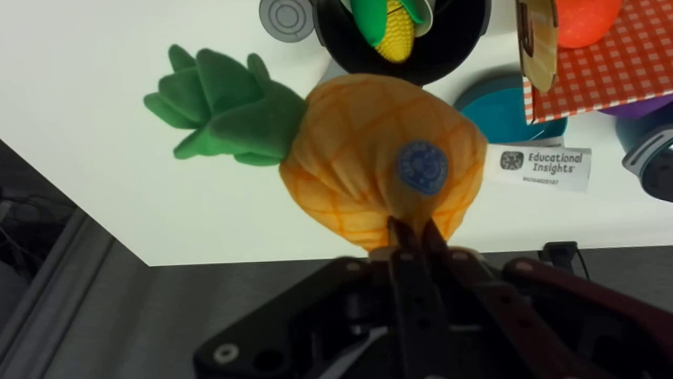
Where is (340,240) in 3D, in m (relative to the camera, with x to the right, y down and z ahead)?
(0.006, 0.083, 0.642)

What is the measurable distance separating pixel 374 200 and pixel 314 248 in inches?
21.14

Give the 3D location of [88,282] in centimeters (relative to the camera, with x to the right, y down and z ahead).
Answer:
(-103.1, 38.2, 159.9)

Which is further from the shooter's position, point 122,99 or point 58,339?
point 58,339

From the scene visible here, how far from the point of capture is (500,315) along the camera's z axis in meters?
0.091

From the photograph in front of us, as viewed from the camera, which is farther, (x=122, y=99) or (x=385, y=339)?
(x=122, y=99)

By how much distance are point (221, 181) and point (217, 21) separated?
24.4 centimetres

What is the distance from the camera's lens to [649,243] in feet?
1.887

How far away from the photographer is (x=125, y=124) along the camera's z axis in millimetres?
479

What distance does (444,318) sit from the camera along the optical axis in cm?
9.1

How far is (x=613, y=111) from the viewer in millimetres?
340

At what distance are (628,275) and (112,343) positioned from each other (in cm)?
168.8

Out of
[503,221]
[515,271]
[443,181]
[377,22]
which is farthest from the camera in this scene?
[503,221]

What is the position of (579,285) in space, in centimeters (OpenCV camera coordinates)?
(6.9, 2.7, 11.0)

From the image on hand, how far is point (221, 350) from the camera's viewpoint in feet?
0.284

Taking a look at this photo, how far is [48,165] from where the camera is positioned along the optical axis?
0.554m

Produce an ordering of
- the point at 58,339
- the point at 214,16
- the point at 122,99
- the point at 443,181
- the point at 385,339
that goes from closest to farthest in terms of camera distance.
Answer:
the point at 385,339 < the point at 443,181 < the point at 214,16 < the point at 122,99 < the point at 58,339

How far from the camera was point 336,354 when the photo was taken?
11.5 cm

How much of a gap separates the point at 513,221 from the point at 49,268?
78.15 inches

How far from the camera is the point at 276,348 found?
8.8 centimetres

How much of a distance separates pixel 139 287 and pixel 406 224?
1.598 metres

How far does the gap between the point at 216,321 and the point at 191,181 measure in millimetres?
874
